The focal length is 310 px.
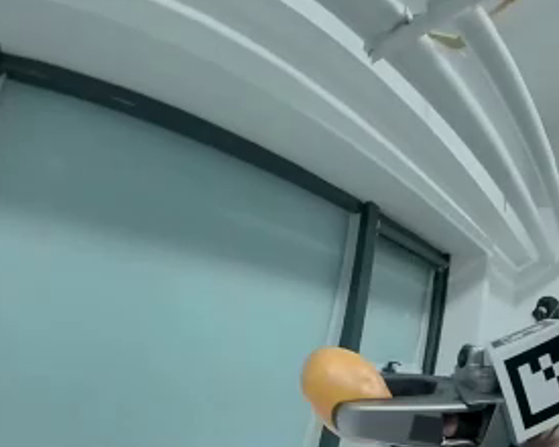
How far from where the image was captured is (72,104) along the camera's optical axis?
2.973 ft

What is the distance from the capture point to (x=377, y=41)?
3.035 feet

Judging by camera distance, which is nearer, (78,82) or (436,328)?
(78,82)

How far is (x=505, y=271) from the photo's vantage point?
86.41 inches

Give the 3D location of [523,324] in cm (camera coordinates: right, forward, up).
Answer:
(210.3, 217.9, -73.1)

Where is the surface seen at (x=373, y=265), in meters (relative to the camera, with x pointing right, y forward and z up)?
(0.506, 1.628, -0.212)

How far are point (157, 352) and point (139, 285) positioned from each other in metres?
0.242

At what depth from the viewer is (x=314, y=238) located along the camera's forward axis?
4.641 ft

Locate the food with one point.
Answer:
[340,378]

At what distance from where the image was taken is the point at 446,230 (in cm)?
166.9

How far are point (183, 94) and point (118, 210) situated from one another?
434 millimetres

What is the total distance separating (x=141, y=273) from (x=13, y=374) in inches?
20.76

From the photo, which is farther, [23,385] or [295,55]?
[295,55]

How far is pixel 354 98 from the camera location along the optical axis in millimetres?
1177

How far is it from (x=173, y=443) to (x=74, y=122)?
118.8 centimetres

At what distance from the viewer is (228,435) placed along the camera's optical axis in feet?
3.311

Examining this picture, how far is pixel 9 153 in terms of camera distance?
766 millimetres

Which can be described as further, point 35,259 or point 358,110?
point 358,110
